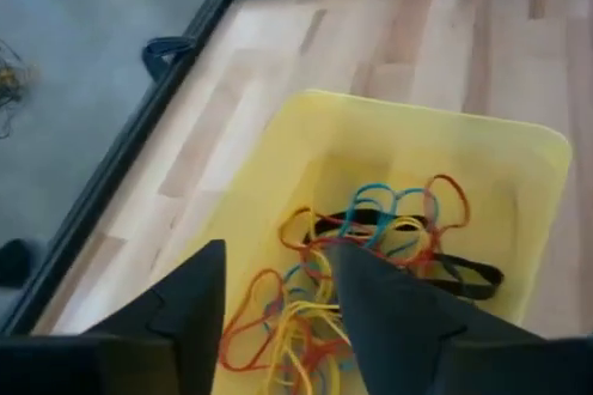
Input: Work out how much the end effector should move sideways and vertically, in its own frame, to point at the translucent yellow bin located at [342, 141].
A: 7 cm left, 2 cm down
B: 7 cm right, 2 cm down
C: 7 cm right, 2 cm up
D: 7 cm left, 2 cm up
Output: B
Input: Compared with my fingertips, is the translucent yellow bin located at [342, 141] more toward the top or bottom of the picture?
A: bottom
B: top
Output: B
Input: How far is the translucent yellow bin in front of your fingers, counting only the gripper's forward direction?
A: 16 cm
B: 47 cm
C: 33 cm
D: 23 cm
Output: D
